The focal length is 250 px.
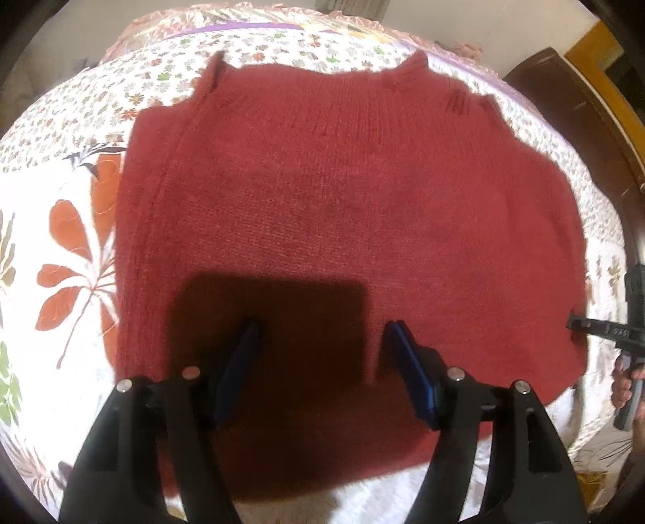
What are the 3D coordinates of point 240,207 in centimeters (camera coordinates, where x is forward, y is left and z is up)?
(11.9, 4.3, 2.9)

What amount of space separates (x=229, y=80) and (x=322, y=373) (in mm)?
199

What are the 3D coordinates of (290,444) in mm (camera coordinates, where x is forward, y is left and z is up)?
(103, 18, -94)

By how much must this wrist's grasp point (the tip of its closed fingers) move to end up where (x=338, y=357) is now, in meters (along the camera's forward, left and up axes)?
(-0.014, -0.007, -0.011)

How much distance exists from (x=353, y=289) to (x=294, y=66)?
0.604 ft

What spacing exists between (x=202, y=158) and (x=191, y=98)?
0.200 feet

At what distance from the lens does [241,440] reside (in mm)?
100

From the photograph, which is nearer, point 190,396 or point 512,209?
point 190,396

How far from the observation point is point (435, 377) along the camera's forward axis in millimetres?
76

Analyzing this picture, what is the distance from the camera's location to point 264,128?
132mm

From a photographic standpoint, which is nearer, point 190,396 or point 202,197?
point 190,396

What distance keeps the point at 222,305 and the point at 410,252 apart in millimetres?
106

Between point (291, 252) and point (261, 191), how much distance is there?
0.037 metres

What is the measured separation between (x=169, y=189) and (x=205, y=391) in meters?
0.105

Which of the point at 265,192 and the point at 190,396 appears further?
the point at 265,192

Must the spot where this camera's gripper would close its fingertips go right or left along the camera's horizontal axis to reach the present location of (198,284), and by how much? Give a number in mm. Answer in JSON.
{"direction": "left", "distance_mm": 61}

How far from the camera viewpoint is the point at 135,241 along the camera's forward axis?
102mm

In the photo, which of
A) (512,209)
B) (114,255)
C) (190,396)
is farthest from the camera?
(512,209)

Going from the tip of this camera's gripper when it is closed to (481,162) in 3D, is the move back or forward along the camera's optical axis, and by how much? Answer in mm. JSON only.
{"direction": "forward", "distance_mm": 45}

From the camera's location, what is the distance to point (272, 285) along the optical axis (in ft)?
0.381

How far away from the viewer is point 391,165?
15.0cm

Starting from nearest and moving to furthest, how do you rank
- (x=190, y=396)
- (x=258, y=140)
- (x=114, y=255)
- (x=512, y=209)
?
(x=190, y=396), (x=114, y=255), (x=258, y=140), (x=512, y=209)

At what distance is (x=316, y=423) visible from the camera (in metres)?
0.108

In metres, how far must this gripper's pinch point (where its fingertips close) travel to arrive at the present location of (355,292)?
0.027

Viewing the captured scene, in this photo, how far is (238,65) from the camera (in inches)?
5.70

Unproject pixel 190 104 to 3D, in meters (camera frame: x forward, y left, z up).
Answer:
(0.123, 0.091, 0.109)

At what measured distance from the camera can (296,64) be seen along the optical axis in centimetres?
15.6
